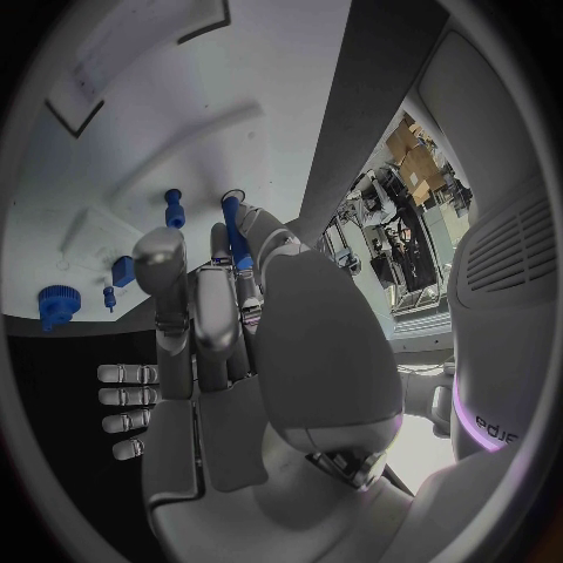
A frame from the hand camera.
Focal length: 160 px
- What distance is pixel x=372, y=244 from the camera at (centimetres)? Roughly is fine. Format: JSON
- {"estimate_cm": 255}
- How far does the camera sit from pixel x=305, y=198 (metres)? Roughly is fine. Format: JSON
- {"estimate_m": 0.21}
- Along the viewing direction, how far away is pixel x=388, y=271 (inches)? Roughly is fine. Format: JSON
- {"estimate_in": 97}
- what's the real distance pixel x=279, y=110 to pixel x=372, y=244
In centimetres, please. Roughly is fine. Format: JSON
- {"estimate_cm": 305}
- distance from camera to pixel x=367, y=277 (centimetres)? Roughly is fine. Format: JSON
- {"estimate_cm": 298}
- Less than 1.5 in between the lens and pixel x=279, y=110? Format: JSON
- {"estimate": false}
